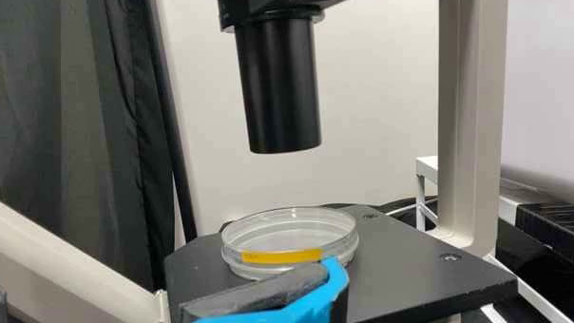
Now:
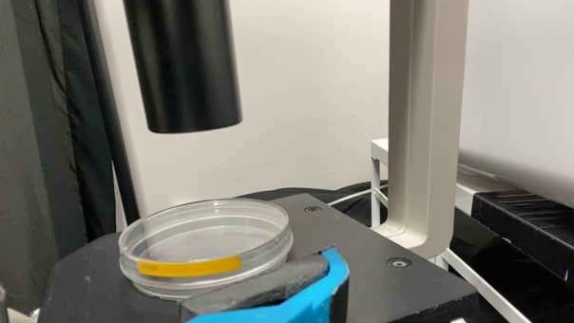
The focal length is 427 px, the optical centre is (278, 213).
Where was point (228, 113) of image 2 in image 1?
[311, 137]
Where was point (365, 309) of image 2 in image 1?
[423, 289]
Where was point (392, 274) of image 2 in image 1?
[444, 266]
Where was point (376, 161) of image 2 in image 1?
[421, 177]
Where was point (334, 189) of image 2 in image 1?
[380, 204]
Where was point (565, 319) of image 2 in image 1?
out of view
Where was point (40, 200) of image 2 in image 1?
[111, 215]
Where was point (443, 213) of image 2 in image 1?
[488, 218]
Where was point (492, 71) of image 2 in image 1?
[532, 95]
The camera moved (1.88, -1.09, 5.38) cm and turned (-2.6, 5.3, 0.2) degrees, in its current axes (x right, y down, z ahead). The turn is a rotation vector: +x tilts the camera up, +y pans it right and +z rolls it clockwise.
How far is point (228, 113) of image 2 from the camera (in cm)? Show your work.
In image 1: (311, 137)
Lens distortion: small
With the camera's turn undone = (311, 137) rotated by (2.6, -5.3, -0.2) degrees = (271, 117)
Disparity in x = 271 − 228 = 43 px
Pixels from centre = 271 − 278 = -7 px
Depth = (focal length × move right − pixels from centre × move ahead) / disparity = (427 × 1.88 − (-7) × 5.38) / 43 = (802.76 − (-37.66)) / 43 = 840.42 / 43 = 19.5 cm
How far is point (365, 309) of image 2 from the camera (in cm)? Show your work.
In image 1: (423, 289)
Lens distortion: small
With the camera's turn undone = (423, 289) rotated by (2.6, -5.3, -0.2) degrees = (380, 267)
Disparity in y = 267 − 309 = -42 px
Pixels from centre = 267 − 213 = 54 px
Depth = (focal length × move down − pixels from centre × move ahead) / disparity = (427 × (-1.09) − 54 × 5.38) / (-42) = (-465.43 − 290.52) / (-42) = -755.95 / (-42) = 18.0 cm
